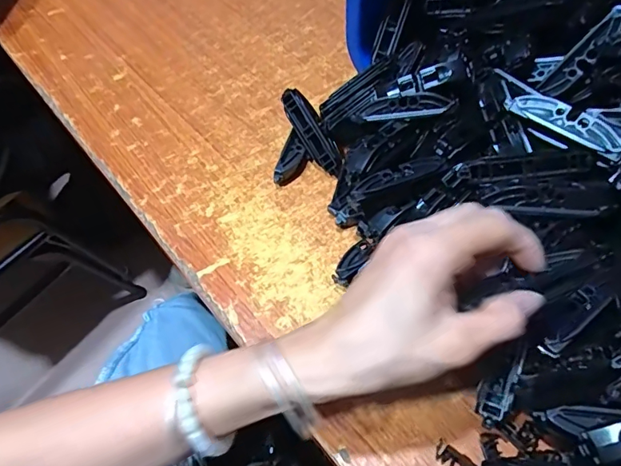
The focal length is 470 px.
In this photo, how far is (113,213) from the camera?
917 mm

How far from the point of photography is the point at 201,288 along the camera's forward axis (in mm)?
357

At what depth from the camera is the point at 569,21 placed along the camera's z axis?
0.351m

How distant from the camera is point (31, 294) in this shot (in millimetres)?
801

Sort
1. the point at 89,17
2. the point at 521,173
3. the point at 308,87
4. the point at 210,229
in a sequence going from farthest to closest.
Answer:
1. the point at 89,17
2. the point at 308,87
3. the point at 210,229
4. the point at 521,173

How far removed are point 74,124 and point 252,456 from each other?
536 millimetres

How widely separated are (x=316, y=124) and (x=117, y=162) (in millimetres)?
184

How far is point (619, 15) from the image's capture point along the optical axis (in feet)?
1.040

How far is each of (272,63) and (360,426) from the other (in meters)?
0.366

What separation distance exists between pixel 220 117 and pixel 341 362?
1.003 feet

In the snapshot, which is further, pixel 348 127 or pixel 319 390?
pixel 348 127

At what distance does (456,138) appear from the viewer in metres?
0.341

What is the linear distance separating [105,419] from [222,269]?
144mm

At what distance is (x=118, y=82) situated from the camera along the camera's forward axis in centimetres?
49.1

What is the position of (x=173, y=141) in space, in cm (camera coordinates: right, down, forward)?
(-12.7, -8.5, 44.0)

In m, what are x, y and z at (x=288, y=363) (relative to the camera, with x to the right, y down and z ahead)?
(-0.011, 0.065, 0.235)

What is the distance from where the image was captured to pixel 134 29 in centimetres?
52.8

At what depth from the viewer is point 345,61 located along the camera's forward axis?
0.489 metres

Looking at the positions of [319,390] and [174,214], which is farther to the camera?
[174,214]

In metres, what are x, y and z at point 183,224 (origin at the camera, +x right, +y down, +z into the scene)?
(-0.104, -0.007, 0.389)

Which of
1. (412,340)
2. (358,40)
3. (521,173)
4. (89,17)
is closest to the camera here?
(412,340)

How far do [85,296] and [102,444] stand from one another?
28.24 inches

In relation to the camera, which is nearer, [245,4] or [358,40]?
[358,40]
